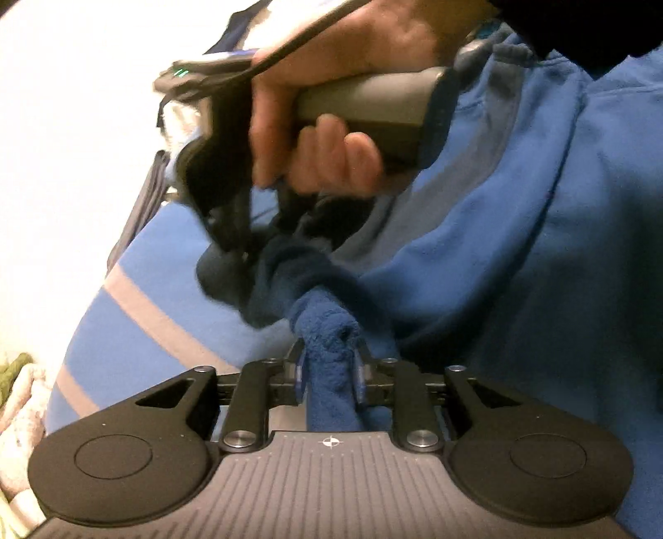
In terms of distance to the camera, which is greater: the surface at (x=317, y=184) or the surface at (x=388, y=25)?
The surface at (x=317, y=184).
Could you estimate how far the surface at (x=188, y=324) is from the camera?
41.2 centimetres.
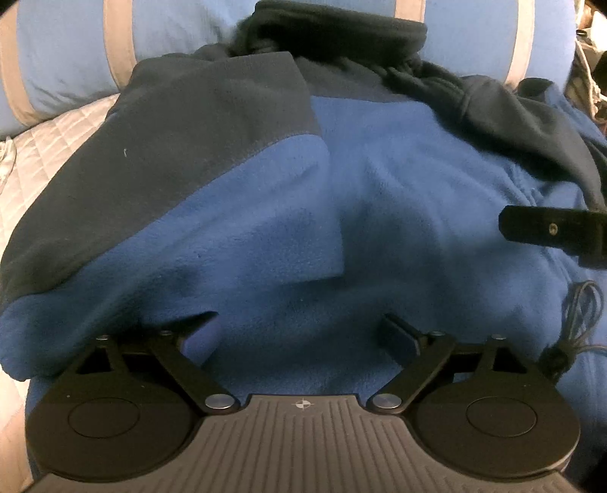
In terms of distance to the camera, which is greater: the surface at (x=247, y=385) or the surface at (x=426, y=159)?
The surface at (x=426, y=159).
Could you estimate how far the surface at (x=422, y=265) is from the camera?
15.1 centimetres.
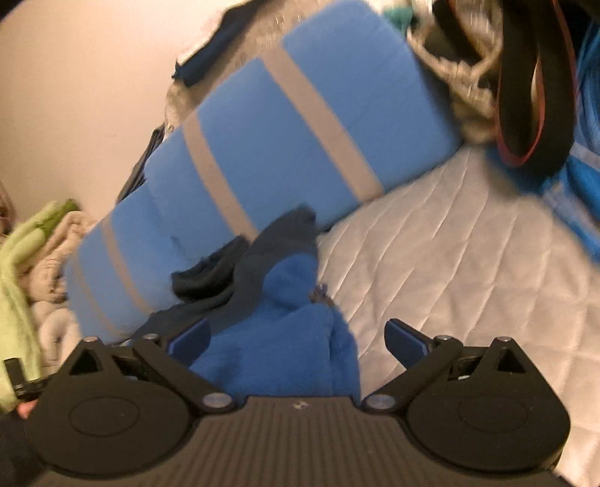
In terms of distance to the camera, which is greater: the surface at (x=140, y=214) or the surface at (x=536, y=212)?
The surface at (x=140, y=214).
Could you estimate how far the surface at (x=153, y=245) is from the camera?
58.0 centimetres.
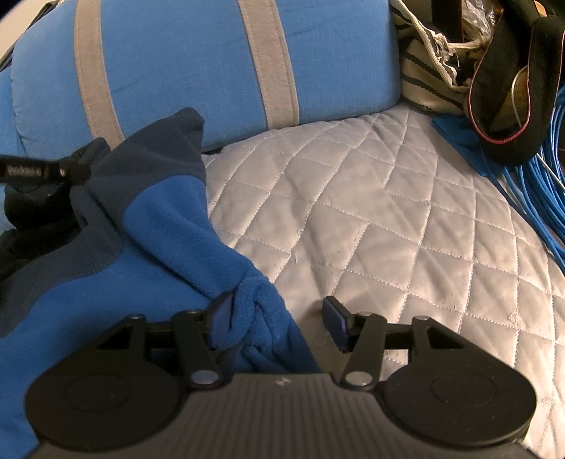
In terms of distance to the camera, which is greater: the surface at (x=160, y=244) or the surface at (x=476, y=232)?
The surface at (x=476, y=232).
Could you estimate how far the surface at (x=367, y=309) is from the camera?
14.8 centimetres.
